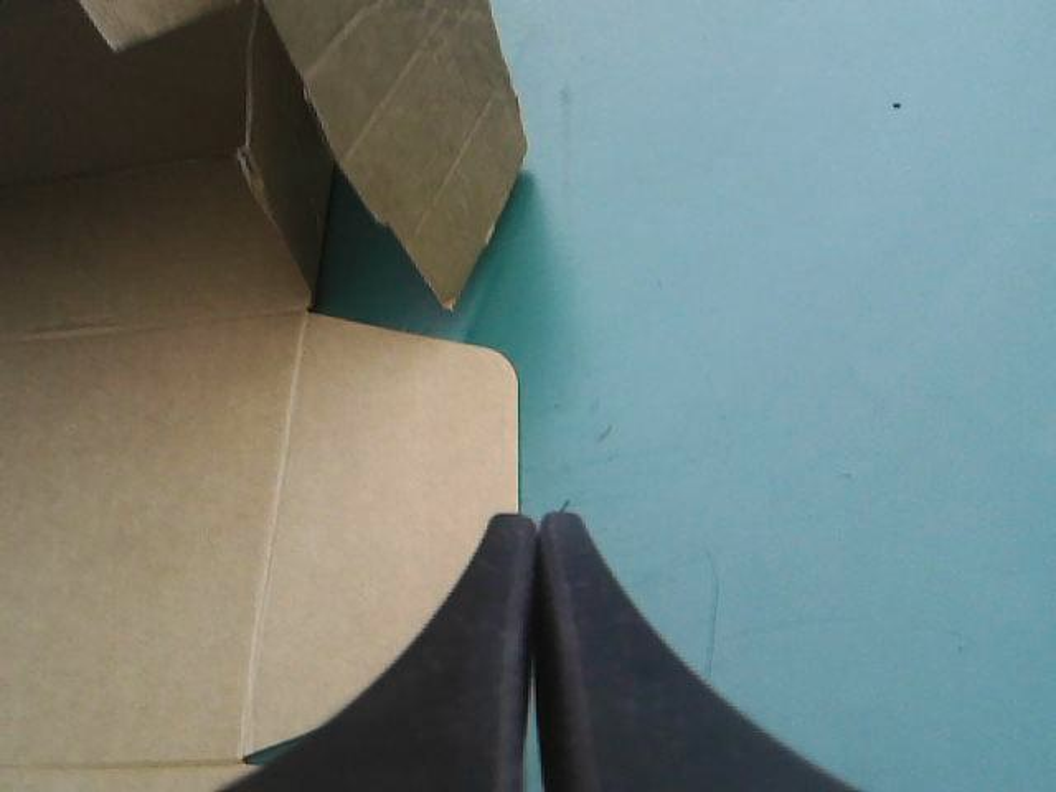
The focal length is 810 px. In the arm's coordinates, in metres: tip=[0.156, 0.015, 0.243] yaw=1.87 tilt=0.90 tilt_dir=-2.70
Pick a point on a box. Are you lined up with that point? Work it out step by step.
Box: pixel (228, 461)
Spot straight below the gripper: (616, 720)
Error right in the picture ≈ -0.154 m
Error up in the picture ≈ 0.097 m
Picture right, in the arm's axes = (cos(yaw), sin(yaw)) = (cos(1.87), sin(1.87)) = (-0.295, 0.956)
Picture up, in the arm's axes = (-sin(yaw), cos(yaw)) = (-0.956, -0.295)
Move = error right · picture right + error up · picture up = -0.154 · (-0.295, 0.956) + 0.097 · (-0.956, -0.295) = (-0.047, -0.176) m
Goal = tip + move = (0.156, 0.015) + (-0.047, -0.176) = (0.109, -0.161) m
Length of the move = √((-0.047)² + (-0.176)²) = 0.182 m
Lined up (within 0.02 m)? 0.182 ≥ 0.02, so no
